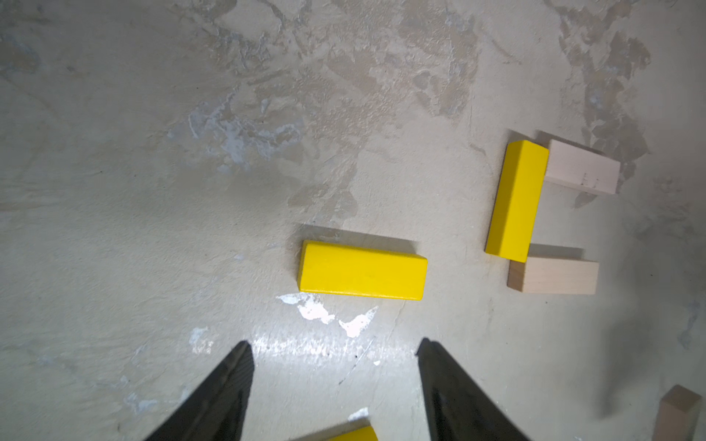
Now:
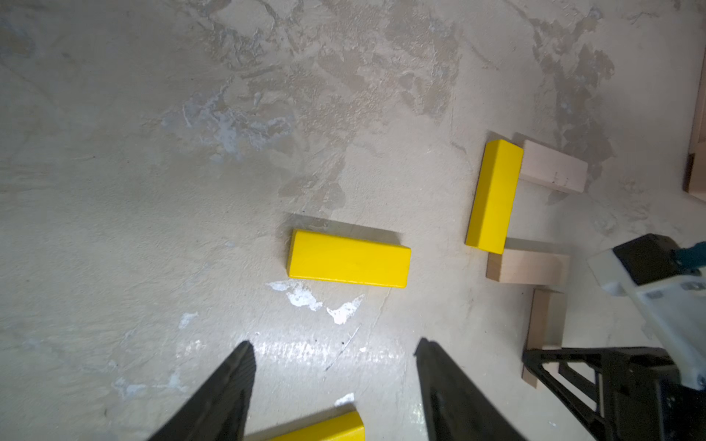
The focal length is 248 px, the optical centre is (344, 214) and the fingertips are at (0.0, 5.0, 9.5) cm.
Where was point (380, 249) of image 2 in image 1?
[394, 259]
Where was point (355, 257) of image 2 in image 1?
[369, 269]
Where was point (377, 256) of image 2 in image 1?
[391, 267]
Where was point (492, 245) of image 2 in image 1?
[515, 253]
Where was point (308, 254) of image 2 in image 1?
[319, 266]
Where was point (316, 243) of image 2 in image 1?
[327, 255]
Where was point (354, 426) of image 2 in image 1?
[368, 440]
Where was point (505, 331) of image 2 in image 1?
[528, 342]
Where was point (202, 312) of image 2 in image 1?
[212, 327]
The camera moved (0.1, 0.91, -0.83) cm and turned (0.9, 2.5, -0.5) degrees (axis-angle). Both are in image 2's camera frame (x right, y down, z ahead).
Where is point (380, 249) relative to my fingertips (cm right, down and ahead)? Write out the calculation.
In image 1: (394, 259)
Lens distortion: small
Without the rotation = (394, 259) rotated by (-0.9, -2.5, 0.5) degrees = (383, 263)
Parallax in y = 263 - 249 = 14 px
Pixels from centre = 263 - 214 = 49 px
Depth = (focal length × move down - pixels from centre × move ahead) / parallax = (248 × 0.91 - 49 × (-0.83)) / 14 = (225.68 - (-40.67)) / 14 = 266.35 / 14 = 19.0 cm
Right of the camera ≈ 2.8 cm
Down from the camera ≈ 2.5 cm
From the fingertips = (right, down, depth) - fingertips = (2.8, 2.5, 19.0) - (0.0, 5.0, 9.5) = (2.8, -2.5, 9.5) cm
Between the fingers? no
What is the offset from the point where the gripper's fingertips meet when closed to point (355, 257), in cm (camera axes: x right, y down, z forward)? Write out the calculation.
In image 1: (369, 269)
Lens distortion: small
Without the rotation = (369, 269) rotated by (-0.9, -2.5, 0.5) degrees = (358, 273)
Parallax in y = 273 - 257 = 16 px
Pixels from centre = 273 - 214 = 59 px
Depth = (focal length × move down - pixels from centre × move ahead) / parallax = (248 × 0.91 - 59 × (-0.83)) / 16 = (225.68 - (-48.97)) / 16 = 274.65 / 16 = 17.2 cm
Right of the camera ≈ 0.8 cm
Down from the camera ≈ 2.8 cm
From the fingertips = (right, down, depth) - fingertips = (0.8, 2.8, 17.2) - (0.0, 5.0, 9.5) = (0.8, -2.2, 7.7) cm
Between the fingers? no
